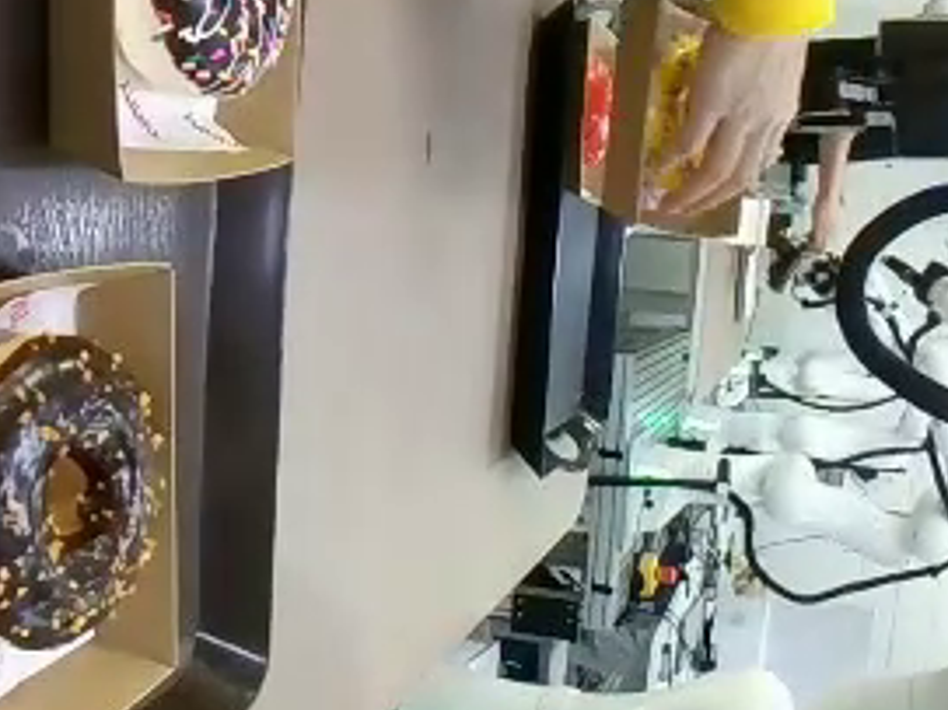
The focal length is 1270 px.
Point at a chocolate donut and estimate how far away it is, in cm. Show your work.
Pixel: (22, 564)
Edge pixels: (14, 644), (58, 335)
Apparent size = √((58 - 14)² + (644 - 335)²) = 312 px
Actual size ≈ 8.9 cm
Distance = focal length × actual size / apparent size = 1270 × 8.9 / 312 = 36.2 cm
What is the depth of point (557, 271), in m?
0.999
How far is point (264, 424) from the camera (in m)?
0.509
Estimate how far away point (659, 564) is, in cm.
291.4
